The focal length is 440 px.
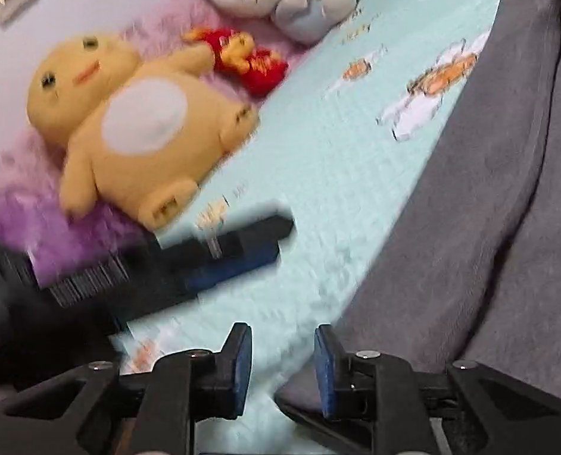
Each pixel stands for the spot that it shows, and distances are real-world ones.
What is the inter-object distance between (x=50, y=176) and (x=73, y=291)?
115.8 cm

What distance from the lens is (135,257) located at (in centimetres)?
19.7

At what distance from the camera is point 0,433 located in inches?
2.30

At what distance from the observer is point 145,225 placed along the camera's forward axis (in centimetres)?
106.3

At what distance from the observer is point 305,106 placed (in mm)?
862

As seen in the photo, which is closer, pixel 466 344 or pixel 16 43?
pixel 466 344

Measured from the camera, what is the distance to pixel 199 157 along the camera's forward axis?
108.1 centimetres

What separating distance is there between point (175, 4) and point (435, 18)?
1.128 m

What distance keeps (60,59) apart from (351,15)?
902 mm

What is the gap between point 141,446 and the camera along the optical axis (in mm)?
62

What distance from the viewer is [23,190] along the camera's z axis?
1144mm

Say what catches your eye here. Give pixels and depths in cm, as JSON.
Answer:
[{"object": "yellow plush", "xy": [136, 121], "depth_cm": 104.2}]

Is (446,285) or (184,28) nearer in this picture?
(446,285)

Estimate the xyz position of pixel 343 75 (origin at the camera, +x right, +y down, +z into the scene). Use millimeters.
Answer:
(117, -286, 797)

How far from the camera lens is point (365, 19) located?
3.429 ft

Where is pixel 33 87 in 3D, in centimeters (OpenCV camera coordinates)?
(-67.8, -38.4, 104.9)

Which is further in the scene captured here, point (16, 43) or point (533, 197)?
point (16, 43)

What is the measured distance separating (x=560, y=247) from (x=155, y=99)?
3.442 feet
